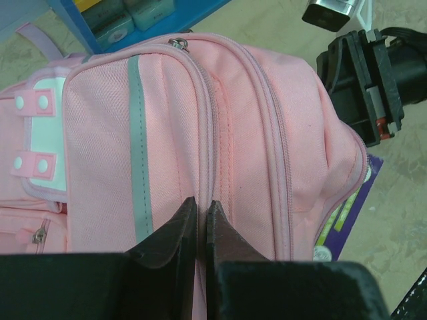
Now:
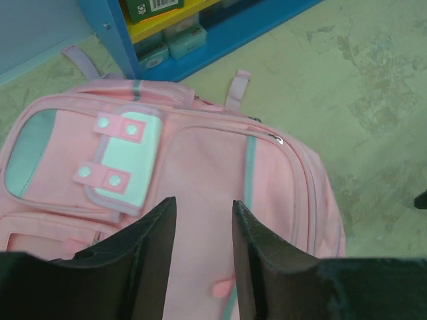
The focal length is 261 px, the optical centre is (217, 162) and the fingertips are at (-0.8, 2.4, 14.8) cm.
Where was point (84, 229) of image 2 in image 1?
[34, 218]
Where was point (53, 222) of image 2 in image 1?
[10, 215]
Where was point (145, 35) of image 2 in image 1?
[95, 1]
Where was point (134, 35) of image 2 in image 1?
[80, 1]
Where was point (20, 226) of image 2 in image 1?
out of view
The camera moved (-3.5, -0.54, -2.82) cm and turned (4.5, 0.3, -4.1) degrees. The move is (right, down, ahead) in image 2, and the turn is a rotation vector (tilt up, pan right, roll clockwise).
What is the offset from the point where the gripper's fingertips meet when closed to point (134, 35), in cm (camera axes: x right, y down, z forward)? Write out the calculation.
Match in image 1: (80, 1)
Lens distortion: small
Without the rotation = (80, 1) rotated by (-4.5, -0.3, 4.1) degrees = (95, 19)
Parallax in x = 95 - 134 = -39 px
Pixels from centre = 95 - 217 = -122 px
Depth = (focal length * move right - pixels from centre * move ahead) / parallax = (261 * (-3.5) - (-122) * (-2.82)) / (-39) = (-913.5 - 344.04) / (-39) = -1257.54 / (-39) = 32.2 cm
Right of the camera: about -10.5 cm
Down from the camera: about -15.9 cm
From the fingertips = (right, down, depth) - fingertips = (-10.5, -15.9, 32.2) - (-0.8, 2.4, 14.8) = (-9.7, -18.3, 17.4) cm
Would closing now pinch that exact spot? no
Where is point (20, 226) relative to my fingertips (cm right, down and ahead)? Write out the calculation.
Match in image 1: out of view, so can't triangulate
Estimated depth: about 27.2 cm
Right of the camera: about -20.9 cm
Down from the camera: about 6.8 cm
From the fingertips = (right, down, depth) - fingertips = (-20.9, 6.8, 27.2) - (-0.8, 2.4, 14.8) = (-20.1, 4.4, 12.4) cm
Would closing now pinch that exact spot? no
